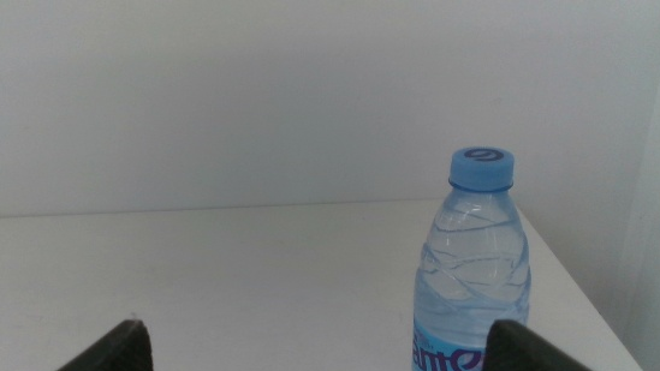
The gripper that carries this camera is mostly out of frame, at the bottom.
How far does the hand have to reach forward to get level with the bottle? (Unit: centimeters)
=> 16.0
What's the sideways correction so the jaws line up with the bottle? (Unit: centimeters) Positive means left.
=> -9.1
